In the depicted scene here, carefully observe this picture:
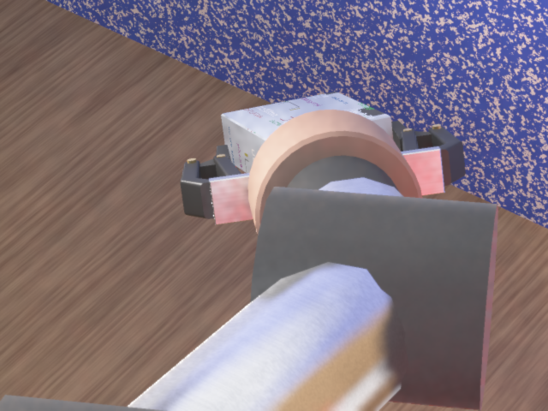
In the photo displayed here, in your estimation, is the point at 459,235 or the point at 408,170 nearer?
the point at 459,235

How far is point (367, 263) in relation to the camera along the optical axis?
2.230 ft

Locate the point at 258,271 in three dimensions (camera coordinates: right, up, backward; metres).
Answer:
(-0.006, -0.024, -0.683)

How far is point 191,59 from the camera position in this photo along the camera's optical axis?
1229 millimetres

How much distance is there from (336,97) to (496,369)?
0.176m

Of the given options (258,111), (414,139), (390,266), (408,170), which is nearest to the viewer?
(390,266)

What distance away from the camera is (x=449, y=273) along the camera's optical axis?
2.213ft

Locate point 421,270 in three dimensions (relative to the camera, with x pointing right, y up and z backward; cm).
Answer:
(5.5, -2.4, -67.6)

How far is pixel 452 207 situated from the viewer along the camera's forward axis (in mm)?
700

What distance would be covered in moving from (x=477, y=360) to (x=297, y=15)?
495mm

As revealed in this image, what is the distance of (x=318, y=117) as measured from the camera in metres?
0.856

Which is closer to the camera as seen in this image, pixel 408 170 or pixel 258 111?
pixel 408 170

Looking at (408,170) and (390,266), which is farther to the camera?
(408,170)

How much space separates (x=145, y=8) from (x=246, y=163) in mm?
282

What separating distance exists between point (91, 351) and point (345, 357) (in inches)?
16.46

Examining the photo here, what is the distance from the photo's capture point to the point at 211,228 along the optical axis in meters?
1.116

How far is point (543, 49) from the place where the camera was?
1.019 meters

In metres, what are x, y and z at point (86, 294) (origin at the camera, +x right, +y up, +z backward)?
(-0.111, -0.052, -1.080)

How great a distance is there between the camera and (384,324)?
66.8cm

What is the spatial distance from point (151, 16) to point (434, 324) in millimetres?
599

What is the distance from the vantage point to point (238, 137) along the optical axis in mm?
982

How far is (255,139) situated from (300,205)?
0.842ft

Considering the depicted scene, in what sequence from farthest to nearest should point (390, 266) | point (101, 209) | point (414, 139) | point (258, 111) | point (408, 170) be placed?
point (101, 209)
point (258, 111)
point (414, 139)
point (408, 170)
point (390, 266)
